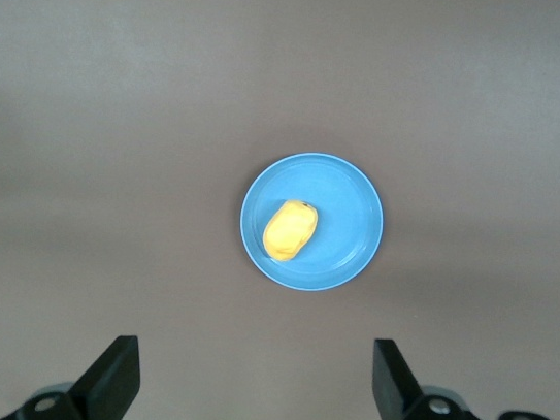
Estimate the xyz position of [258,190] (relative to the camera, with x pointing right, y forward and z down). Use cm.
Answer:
(-3.0, 55.9, -2.8)

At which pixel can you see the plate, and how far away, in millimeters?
(350, 239), 579 millimeters

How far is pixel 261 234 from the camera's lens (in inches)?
22.79

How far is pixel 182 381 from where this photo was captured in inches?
25.19

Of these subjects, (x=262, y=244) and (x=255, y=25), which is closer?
(x=255, y=25)

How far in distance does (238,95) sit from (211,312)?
12.73 inches

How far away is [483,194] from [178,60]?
46.4 centimetres

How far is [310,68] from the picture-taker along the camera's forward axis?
533 mm

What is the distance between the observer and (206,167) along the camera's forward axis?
567 millimetres

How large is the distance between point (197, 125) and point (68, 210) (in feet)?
0.754

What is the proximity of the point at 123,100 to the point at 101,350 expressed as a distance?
15.20 inches

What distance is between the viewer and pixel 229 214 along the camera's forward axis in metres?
0.580

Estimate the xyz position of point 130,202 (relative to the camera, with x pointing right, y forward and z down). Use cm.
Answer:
(-21.7, 58.1, -1.1)

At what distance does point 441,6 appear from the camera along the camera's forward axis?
0.510 meters

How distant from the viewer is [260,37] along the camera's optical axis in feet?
1.727

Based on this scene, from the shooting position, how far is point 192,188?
574 mm

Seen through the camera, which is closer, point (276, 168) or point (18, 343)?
point (276, 168)

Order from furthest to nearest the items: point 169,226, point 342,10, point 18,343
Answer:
point 18,343, point 169,226, point 342,10
